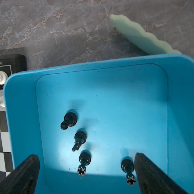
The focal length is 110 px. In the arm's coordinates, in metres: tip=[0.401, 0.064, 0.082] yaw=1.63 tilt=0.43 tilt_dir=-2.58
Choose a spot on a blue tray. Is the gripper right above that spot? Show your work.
Blue tray: pixel (182, 107)
Spot straight below the gripper: (95, 128)
Gap right in the image ≈ 0.089 m
Gap up in the image ≈ 0.038 m
Image right, in the arm's axes = (cos(yaw), sin(yaw)) = (cos(1.63), sin(1.63)) = (-0.059, 0.998)
Image up, in the arm's axes = (-sin(yaw), cos(yaw)) = (-0.998, -0.059)
Move = gap right · image right + gap up · image up = 0.089 · (-0.059, 0.998) + 0.038 · (-0.998, -0.059) = (-0.043, 0.087) m
Goal = tip + move = (0.401, 0.064) + (-0.043, 0.087) = (0.358, 0.151) m
Length of the move = √((-0.043)² + 0.087²) = 0.097 m
Lined up (within 0.02 m)? 0.097 ≥ 0.02, so no
